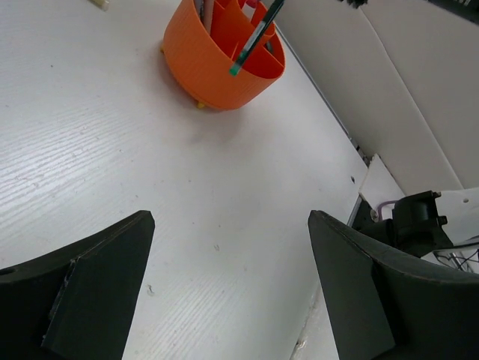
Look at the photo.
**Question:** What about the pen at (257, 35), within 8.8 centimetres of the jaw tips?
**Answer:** no

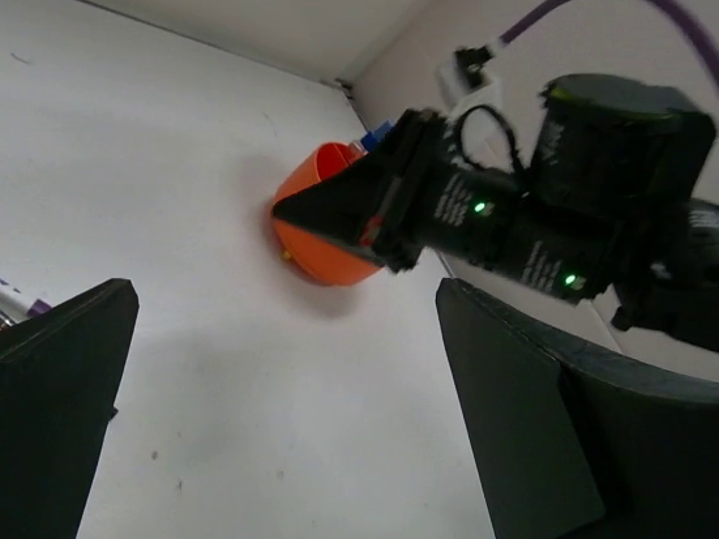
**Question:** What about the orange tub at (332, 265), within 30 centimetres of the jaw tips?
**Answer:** no

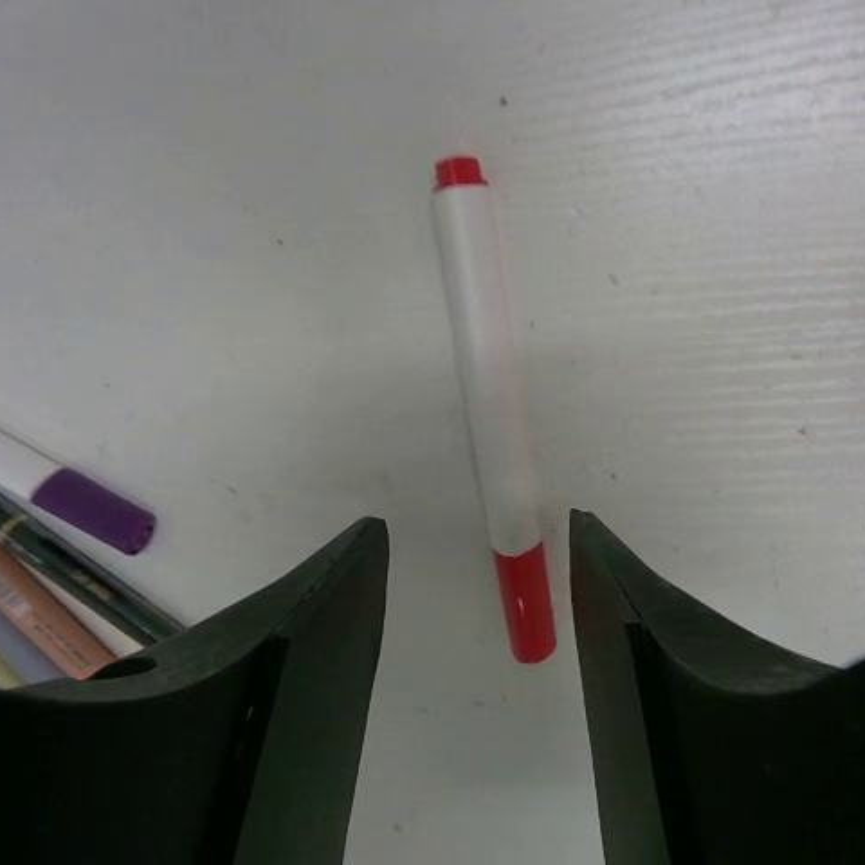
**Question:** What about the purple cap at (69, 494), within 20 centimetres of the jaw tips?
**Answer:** yes

